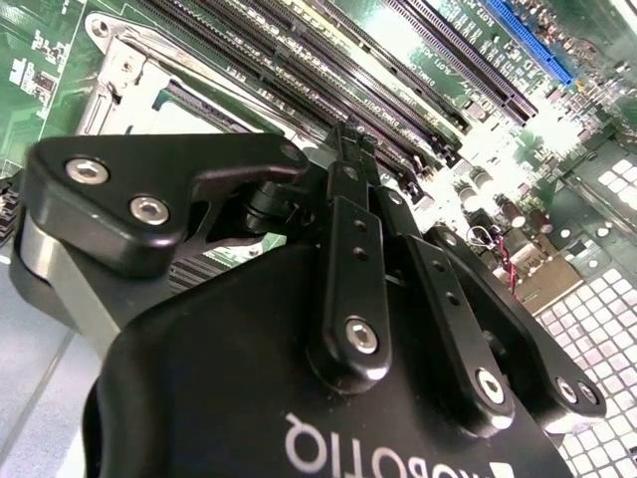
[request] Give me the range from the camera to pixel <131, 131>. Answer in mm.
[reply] Maybe 151 millimetres.
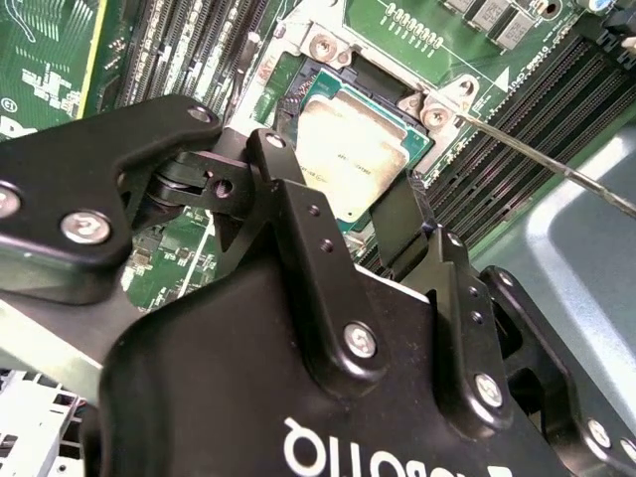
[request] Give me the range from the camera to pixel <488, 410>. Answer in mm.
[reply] Maybe 70 millimetres.
